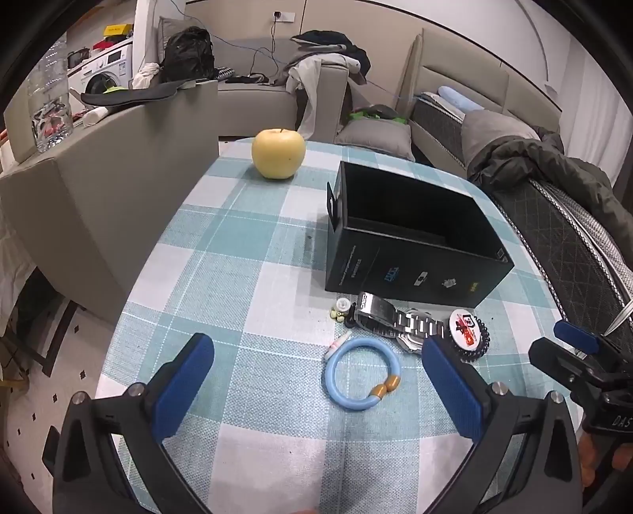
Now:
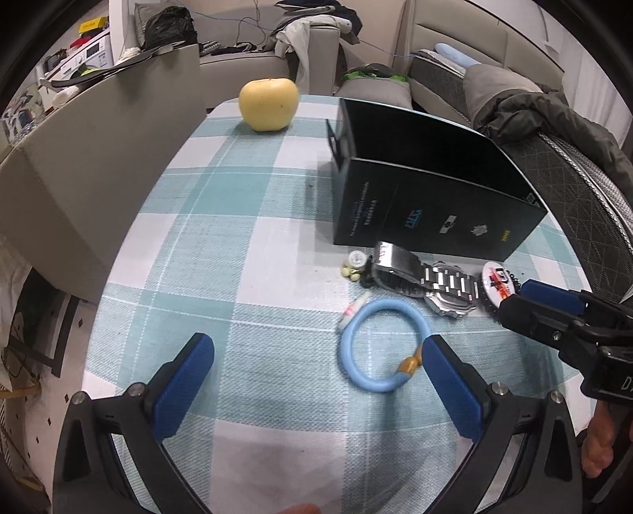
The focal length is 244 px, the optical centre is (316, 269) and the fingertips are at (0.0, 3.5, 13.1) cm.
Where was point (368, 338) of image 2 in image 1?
[347, 367]
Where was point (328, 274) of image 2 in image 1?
[319, 315]
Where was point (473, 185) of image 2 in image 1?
[444, 248]
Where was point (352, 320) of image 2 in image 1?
[336, 352]
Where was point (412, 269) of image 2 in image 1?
[387, 315]
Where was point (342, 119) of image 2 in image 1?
[340, 182]
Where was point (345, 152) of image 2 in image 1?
[340, 213]
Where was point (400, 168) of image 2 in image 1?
[382, 236]
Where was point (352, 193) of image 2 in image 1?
[342, 254]
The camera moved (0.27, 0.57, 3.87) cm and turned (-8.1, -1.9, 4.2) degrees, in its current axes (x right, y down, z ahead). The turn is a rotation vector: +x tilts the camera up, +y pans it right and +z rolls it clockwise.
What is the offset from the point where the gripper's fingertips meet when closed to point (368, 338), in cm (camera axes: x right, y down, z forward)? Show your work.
In image 1: (347, 367)
Lens distortion: too large to triangulate
Depth ~ 13.8 cm
Right of the camera ~ 3.1 cm
Down from the camera ~ 4.1 cm
Offset = (right, down, depth) - fingertips = (3.1, 4.1, 13.8) - (0.0, 3.5, 13.1) = (3.1, 0.6, 0.7) cm
Would the fingertips close on that exact spot? maybe
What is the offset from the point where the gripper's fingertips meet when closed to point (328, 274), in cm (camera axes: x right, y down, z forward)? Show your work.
In image 1: (319, 315)
Lens distortion: small
With the camera's turn undone = (319, 315) rotated by (8.1, 1.9, -4.2) degrees = (329, 279)
Disparity in y = 279 - 274 = 5 px, too small to triangulate
Depth ~ 16.1 cm
Right of the camera = (x - centre x) * depth / focal length = (328 - 316) * 16.1 / 244 = 0.8 cm
Down from the camera = (y - centre y) * depth / focal length = (274 - 269) * 16.1 / 244 = 0.3 cm
Offset = (right, down, depth) - fingertips = (0.8, 0.3, 16.1) - (0.0, 3.5, 13.1) = (0.8, -3.2, 3.0) cm
Would the fingertips close on that exact spot? no
